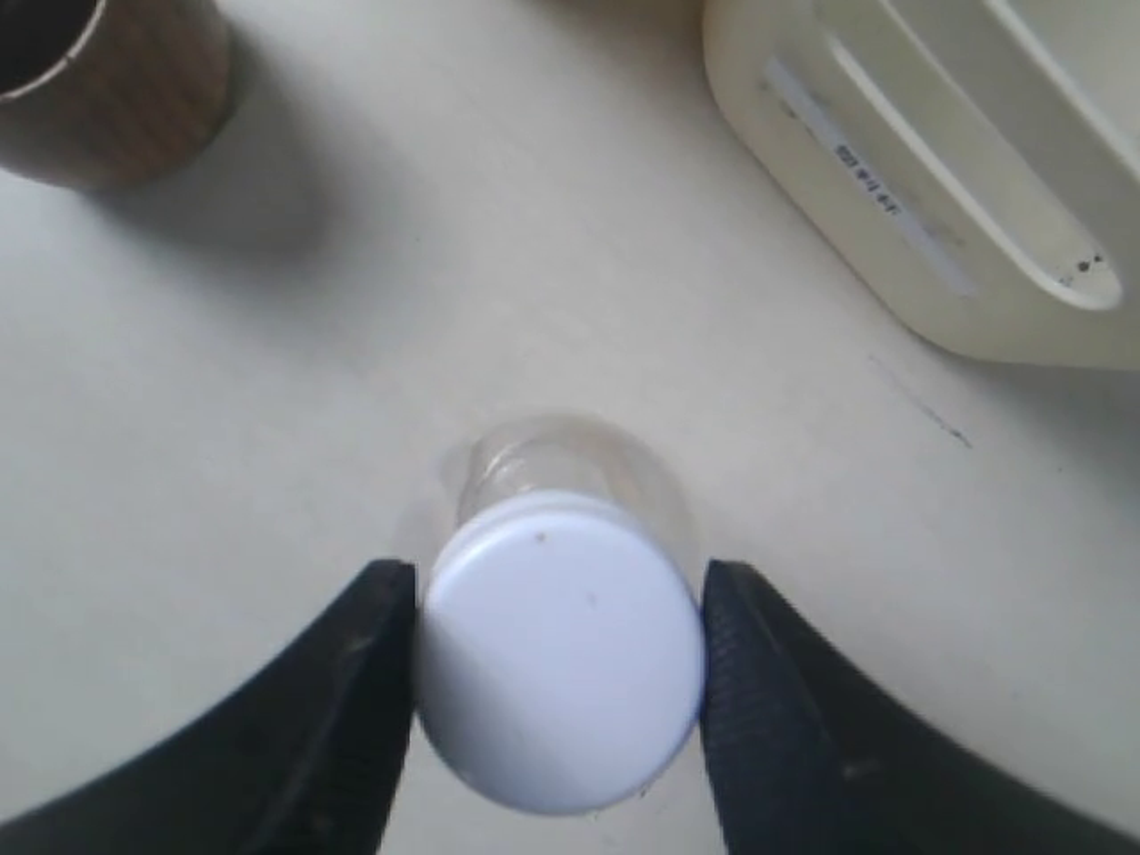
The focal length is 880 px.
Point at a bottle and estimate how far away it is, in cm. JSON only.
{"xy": [560, 642], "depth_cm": 10.8}
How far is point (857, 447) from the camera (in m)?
0.266
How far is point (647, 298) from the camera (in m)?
0.264
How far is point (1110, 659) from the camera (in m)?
0.267
